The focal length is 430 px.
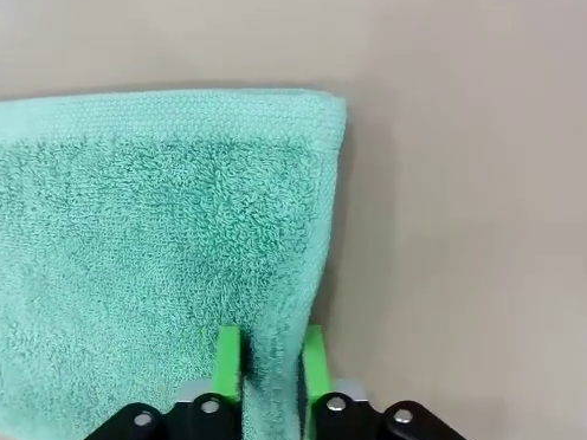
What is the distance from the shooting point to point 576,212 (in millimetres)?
137

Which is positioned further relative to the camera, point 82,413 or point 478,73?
point 82,413

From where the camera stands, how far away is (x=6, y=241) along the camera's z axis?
0.15 metres

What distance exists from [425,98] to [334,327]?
8.8 cm

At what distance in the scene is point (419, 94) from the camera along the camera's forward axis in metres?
0.14

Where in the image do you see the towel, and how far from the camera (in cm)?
(108, 257), 14.5 cm

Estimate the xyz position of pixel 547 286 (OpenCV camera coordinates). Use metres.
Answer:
(0.098, 0.025, 0.144)

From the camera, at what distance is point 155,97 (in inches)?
5.54

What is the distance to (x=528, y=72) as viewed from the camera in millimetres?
131

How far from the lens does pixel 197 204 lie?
13.7 centimetres

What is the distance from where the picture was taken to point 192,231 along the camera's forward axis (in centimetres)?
13.8

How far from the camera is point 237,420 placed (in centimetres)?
10.2

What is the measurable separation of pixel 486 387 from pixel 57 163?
189 millimetres

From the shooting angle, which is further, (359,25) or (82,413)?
(82,413)

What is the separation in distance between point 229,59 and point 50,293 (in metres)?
0.11

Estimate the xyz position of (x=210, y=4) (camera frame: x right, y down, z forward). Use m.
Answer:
(-0.029, -0.077, 0.139)

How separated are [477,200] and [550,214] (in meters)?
0.03

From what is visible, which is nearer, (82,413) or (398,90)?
(398,90)
